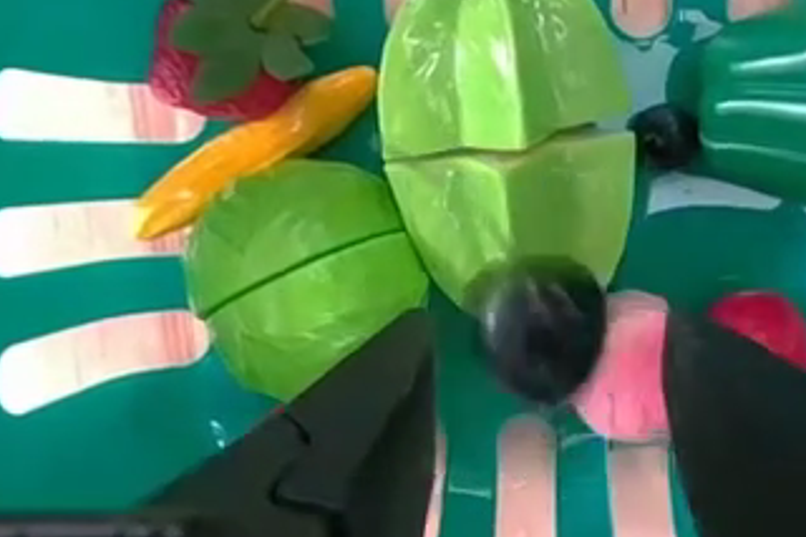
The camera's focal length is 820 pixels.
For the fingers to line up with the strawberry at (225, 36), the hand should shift 2.6 inches left.
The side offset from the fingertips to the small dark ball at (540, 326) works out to 0.1 inches left.
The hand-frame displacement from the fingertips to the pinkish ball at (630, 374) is 0.6 inches right, 0.8 inches down and 1.1 inches forward.
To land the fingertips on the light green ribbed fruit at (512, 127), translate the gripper 0.3 inches left, 0.9 inches up and 1.3 inches forward.
